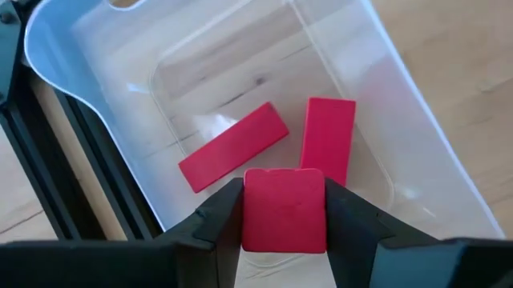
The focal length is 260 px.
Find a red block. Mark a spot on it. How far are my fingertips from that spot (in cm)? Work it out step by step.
Where the fingertips would meet: at (282, 191), depth ≈ 11.0 cm
Red block: at (284, 210), depth ≈ 9.1 cm
Forward = object depth - fingertip depth = 9.1 - 11.0 = -1.9 cm
Right of the fingertips ≈ -0.1 cm
Down from the fingertips ≈ 0.3 cm
Straight-line distance = √(forward² + right² + down²) = √((-1.9)² + (-0.1)² + 0.3²) = 1.9 cm
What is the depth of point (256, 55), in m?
0.181
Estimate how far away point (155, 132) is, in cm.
19.8
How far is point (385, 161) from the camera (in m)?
0.174
